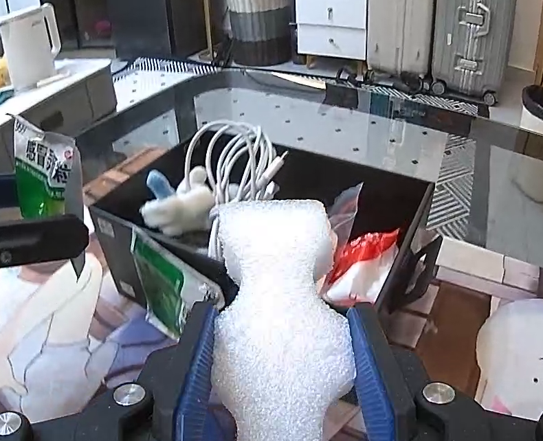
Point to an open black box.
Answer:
(407,231)

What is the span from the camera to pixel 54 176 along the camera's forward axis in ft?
0.530

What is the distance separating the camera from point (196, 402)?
88 millimetres

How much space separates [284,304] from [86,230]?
0.095 m

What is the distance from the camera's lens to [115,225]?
0.746 ft

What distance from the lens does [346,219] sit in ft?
0.811

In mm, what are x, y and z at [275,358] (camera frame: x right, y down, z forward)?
(1, 37, 110)

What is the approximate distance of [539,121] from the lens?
94.3 centimetres

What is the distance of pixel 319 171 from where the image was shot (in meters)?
0.281

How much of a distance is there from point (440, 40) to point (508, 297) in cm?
168.9

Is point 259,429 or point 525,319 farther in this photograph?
point 525,319

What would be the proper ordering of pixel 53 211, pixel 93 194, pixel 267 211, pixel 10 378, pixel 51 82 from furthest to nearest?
pixel 51 82 > pixel 93 194 > pixel 10 378 > pixel 53 211 > pixel 267 211

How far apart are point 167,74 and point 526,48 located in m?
1.941

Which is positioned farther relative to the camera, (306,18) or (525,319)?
(306,18)

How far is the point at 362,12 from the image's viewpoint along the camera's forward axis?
1710 millimetres

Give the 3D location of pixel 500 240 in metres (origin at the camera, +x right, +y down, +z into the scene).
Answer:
(0.197, 0.018, 0.326)

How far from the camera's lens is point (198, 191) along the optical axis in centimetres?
25.2

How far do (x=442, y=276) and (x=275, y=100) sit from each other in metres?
0.380
